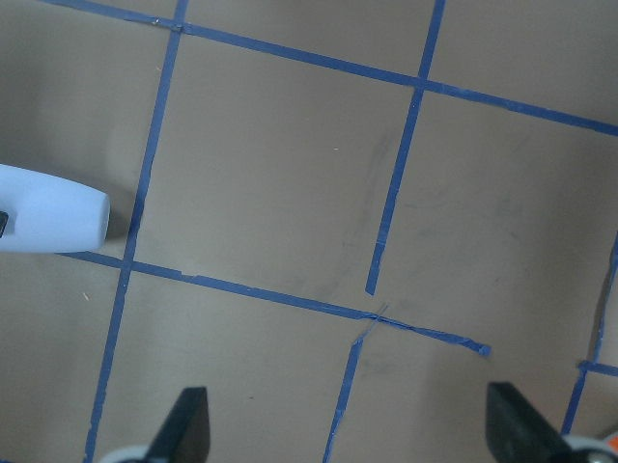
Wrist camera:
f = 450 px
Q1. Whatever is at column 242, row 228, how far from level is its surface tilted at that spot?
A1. roughly 0°

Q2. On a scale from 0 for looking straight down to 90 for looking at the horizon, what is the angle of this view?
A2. roughly 5°

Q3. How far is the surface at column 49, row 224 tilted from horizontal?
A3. roughly 16°

